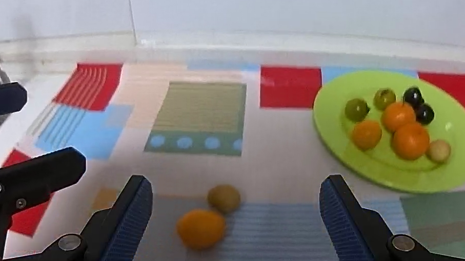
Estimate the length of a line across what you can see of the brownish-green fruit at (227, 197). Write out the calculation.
Actual size ≈ 2.7 cm
Edge pixels: (210, 206), (239, 191)
Size in the image = √((239 - 210)² + (206 - 191)²) = 33 px
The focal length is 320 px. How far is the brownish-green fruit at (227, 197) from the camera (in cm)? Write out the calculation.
Depth = focal length · actual size / size in the image = 320 · 2.7 / 33 = 26.2 cm
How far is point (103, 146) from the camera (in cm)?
33.2
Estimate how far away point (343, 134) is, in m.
0.325
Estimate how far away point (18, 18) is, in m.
0.439
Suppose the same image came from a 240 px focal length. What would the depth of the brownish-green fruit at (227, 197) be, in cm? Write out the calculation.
Depth = focal length · actual size / size in the image = 240 · 2.7 / 33 = 19.6 cm
